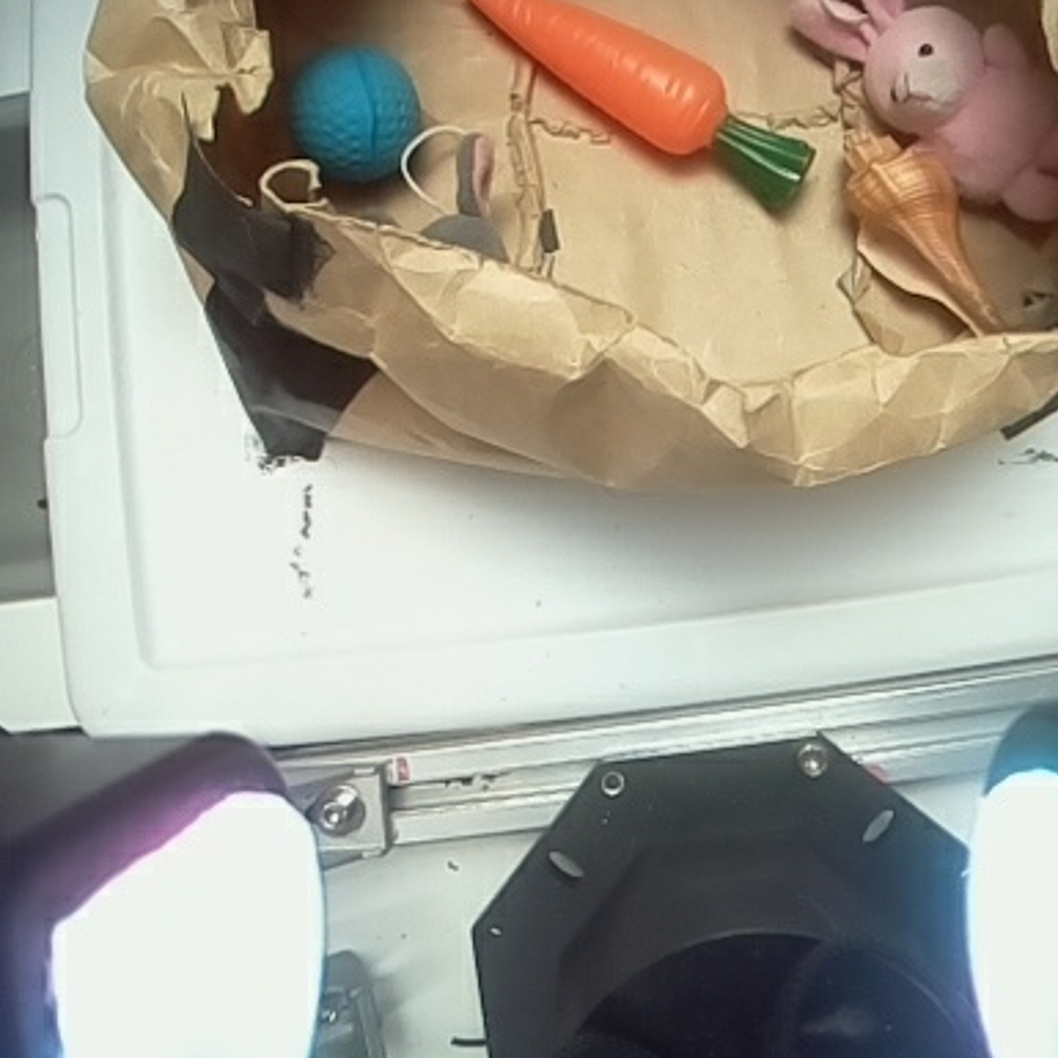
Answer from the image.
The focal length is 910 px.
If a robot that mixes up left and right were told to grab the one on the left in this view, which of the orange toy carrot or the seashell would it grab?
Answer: the seashell
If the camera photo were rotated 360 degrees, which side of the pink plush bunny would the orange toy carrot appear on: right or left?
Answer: left
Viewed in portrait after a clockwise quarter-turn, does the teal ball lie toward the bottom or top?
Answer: top
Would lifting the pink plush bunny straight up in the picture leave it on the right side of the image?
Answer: yes
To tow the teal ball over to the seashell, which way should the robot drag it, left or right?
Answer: right
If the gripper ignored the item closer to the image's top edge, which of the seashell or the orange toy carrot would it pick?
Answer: the seashell
